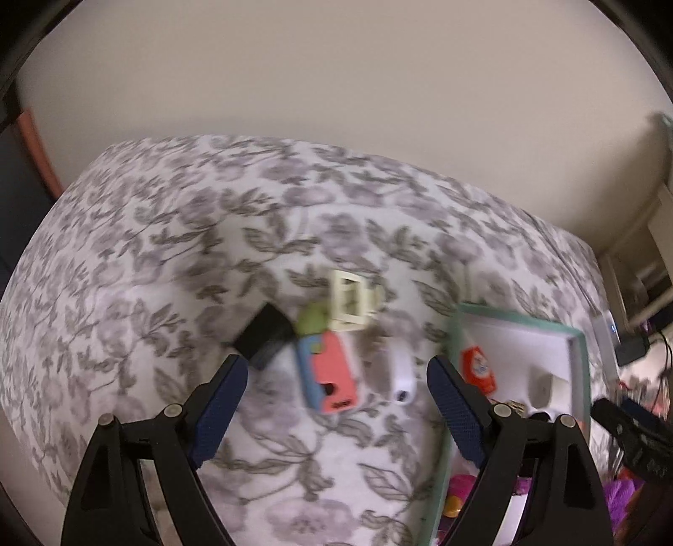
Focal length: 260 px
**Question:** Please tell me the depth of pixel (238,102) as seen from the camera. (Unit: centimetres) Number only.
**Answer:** 35.8

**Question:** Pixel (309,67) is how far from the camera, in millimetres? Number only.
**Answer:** 293

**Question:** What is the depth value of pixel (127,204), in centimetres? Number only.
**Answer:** 30.9

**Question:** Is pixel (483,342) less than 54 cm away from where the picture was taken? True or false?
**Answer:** True

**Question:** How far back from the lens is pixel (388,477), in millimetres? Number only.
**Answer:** 179

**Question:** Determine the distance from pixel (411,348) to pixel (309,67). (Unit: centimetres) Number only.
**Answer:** 42.6

